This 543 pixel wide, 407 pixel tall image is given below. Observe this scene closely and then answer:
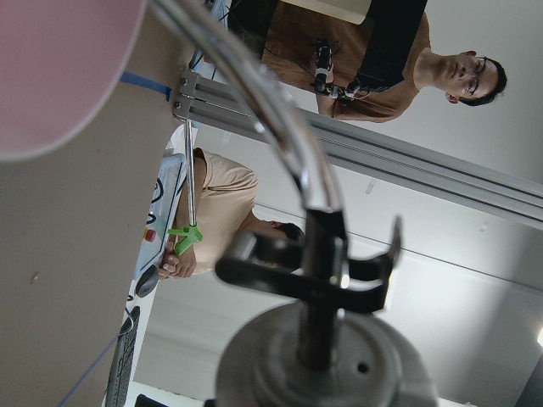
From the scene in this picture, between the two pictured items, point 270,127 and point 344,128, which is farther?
point 344,128

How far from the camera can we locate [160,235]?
1.061 meters

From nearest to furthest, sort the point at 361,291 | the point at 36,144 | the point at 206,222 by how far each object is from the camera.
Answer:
the point at 36,144
the point at 361,291
the point at 206,222

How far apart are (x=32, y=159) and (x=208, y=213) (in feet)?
3.770

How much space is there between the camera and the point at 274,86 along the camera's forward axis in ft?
0.678

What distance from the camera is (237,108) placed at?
1.778 feet

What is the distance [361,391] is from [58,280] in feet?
1.018

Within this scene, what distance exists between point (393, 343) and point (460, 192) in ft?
1.365

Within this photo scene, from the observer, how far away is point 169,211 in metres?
1.079

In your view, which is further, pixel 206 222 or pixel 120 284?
pixel 206 222

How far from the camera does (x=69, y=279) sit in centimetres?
39.9

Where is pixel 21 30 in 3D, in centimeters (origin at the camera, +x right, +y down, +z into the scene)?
(-6.2, -4.3, 9.7)

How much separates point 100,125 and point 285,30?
1.250 m

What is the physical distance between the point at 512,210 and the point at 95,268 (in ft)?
1.861

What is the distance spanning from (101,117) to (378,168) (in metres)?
0.364

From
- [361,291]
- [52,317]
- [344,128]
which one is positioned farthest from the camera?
[344,128]

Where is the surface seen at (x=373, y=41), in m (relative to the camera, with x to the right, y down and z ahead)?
(0.291, -0.465, 1.130)

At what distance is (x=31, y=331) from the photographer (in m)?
0.351

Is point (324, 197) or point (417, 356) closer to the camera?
point (324, 197)

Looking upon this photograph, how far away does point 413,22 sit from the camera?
1118 mm

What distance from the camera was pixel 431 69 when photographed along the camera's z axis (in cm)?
150.0

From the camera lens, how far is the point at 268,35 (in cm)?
147.0

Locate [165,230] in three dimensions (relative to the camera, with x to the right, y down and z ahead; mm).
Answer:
(-298, 78, 1089)
